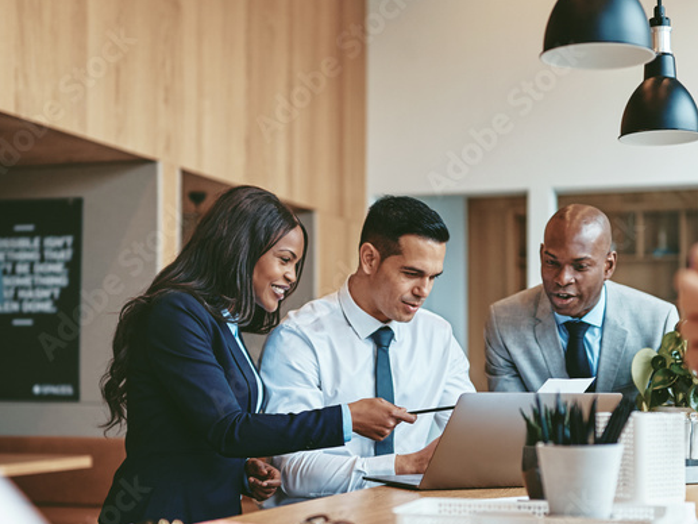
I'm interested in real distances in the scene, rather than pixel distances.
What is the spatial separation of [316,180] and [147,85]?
1.68m

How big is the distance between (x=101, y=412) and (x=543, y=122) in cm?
306

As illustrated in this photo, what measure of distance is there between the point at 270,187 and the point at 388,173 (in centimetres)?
117

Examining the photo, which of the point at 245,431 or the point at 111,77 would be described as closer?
the point at 245,431

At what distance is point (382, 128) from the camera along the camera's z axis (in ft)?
22.1

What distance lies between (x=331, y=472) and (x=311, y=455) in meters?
0.07

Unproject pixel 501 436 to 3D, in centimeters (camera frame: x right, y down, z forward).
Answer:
(29, 33, 202)

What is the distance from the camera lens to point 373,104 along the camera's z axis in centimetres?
679

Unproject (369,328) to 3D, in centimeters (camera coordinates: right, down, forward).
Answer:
(6, 19, 311)

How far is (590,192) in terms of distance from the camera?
6281 millimetres

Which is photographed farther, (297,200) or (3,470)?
(297,200)

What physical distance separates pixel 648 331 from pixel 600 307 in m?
0.19

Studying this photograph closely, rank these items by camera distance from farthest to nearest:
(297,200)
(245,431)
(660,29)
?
(297,200) → (660,29) → (245,431)

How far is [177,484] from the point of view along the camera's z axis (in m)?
2.48

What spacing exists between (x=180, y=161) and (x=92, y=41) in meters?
0.76

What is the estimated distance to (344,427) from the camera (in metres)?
2.40

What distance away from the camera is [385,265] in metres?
3.09

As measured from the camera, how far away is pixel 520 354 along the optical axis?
3575 mm

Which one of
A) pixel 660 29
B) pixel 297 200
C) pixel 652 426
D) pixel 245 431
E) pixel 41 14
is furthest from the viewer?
pixel 297 200

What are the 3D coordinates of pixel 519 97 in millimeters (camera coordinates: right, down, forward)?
(997, -957, 6374)

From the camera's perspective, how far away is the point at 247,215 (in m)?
2.69

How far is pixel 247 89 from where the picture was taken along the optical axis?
5.59m

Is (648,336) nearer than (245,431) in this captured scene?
No
